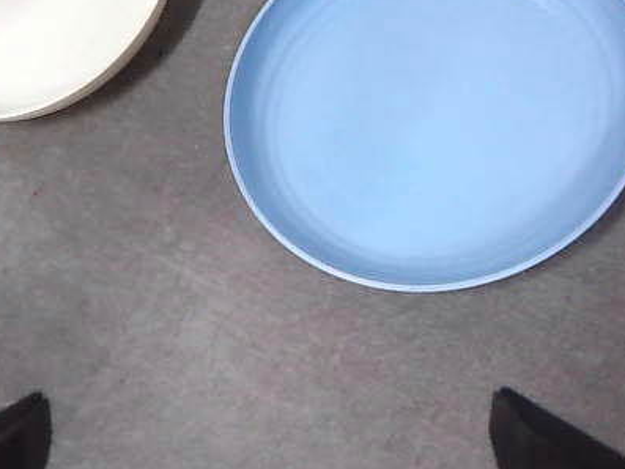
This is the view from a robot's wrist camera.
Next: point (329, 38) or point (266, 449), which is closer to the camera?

point (266, 449)

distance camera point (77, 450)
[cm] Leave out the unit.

34.9

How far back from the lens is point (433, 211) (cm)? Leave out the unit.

34.6

